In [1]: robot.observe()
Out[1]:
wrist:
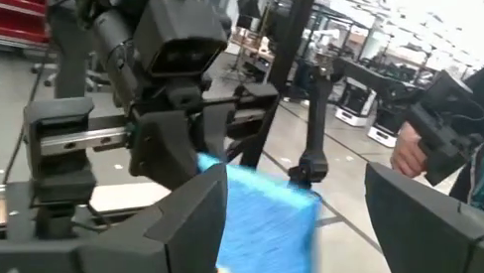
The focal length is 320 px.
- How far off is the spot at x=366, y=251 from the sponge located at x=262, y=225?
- Around 250.2 centimeters
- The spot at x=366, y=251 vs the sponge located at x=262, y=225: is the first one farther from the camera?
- Yes
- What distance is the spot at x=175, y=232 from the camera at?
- Around 6.4 centimeters
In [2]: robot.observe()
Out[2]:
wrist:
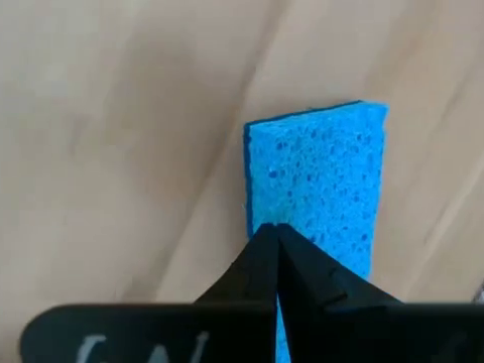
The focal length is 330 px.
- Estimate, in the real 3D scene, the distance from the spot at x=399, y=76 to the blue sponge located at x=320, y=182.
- Around 6.6 centimeters
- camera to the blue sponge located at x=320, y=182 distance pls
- Around 11.8 centimeters
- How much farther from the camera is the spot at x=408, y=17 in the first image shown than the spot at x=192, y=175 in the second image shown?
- 419.9 centimeters
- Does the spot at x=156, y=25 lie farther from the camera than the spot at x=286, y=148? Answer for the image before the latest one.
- No
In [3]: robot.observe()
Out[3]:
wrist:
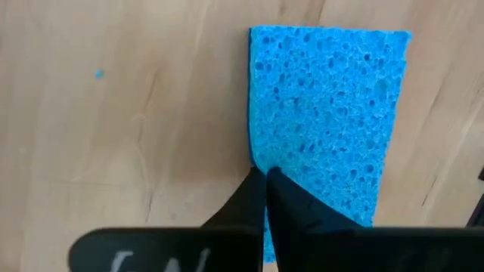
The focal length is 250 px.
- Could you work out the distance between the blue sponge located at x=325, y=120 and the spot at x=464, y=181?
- Around 15.7 centimeters
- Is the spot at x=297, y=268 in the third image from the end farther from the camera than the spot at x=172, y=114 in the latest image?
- Yes
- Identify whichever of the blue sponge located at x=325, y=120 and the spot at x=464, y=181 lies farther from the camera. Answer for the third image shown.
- The spot at x=464, y=181
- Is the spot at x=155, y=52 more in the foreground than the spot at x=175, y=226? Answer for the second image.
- Yes
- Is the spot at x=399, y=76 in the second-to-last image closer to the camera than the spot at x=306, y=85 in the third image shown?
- No
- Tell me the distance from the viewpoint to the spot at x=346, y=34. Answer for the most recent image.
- Around 9.2 centimeters
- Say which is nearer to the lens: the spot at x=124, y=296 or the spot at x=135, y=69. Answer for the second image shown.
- The spot at x=135, y=69
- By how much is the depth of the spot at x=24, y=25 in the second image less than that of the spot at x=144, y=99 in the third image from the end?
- 12.5 centimeters
